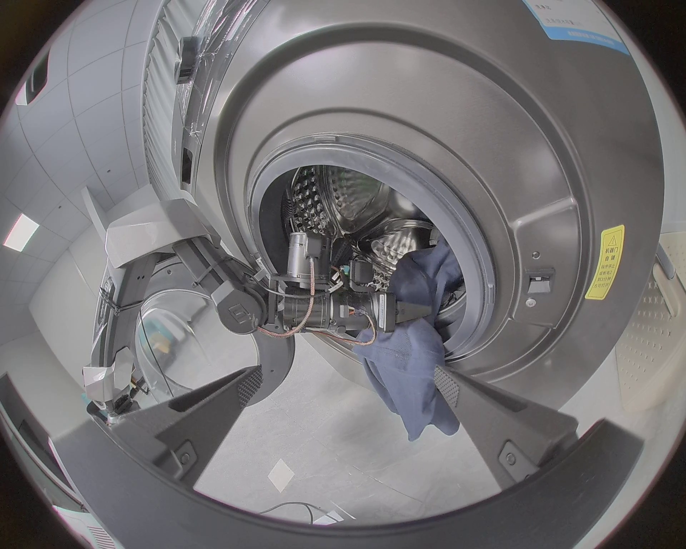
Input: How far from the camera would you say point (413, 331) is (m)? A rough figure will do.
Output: 0.22
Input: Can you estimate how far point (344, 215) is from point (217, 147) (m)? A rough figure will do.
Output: 0.40
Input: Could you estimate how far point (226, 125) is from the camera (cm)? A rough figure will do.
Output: 14
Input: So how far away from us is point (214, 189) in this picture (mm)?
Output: 241
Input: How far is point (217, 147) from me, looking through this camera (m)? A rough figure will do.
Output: 0.17
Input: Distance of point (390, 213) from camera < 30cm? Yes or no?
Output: No.
